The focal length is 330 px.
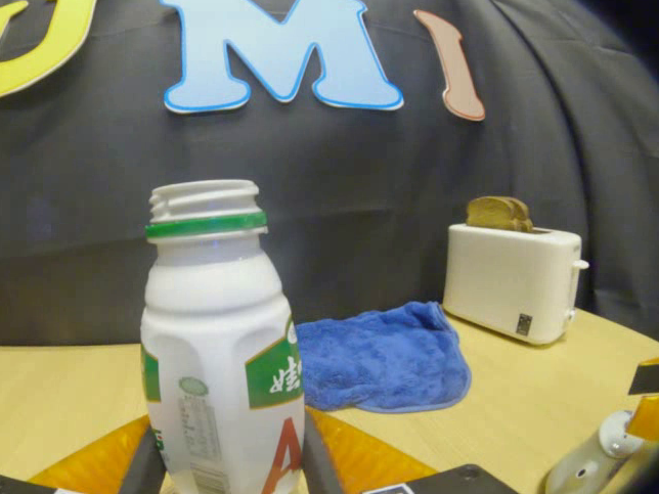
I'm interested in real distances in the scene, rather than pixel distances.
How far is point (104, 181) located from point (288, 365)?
408mm

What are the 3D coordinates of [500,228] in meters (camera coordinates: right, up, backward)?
(0.289, 0.039, -0.489)

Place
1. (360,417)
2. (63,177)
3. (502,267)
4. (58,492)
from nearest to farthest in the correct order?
(58,492) < (360,417) < (63,177) < (502,267)

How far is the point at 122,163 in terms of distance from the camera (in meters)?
0.359

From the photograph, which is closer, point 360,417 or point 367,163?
point 360,417

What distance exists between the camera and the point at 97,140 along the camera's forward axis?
1.117ft

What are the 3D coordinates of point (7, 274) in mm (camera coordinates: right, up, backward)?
(-462, -37, -304)

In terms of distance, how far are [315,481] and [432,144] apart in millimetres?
553

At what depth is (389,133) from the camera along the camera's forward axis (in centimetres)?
49.8

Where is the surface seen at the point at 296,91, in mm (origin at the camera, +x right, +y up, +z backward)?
(-31, 260, -435)

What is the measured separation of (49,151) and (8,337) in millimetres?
356

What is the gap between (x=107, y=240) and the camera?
0.365 m

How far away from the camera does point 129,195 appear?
369 millimetres

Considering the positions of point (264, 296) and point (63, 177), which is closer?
point (264, 296)

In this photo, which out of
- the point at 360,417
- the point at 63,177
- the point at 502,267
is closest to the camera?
the point at 360,417

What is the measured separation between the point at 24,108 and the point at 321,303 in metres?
0.581

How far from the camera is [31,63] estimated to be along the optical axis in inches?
10.54

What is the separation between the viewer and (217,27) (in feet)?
1.241

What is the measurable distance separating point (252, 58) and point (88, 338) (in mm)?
546

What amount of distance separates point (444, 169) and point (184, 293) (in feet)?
1.789

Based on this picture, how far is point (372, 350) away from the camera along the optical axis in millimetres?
366

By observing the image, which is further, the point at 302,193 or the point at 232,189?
the point at 302,193

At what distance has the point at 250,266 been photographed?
0.090 meters
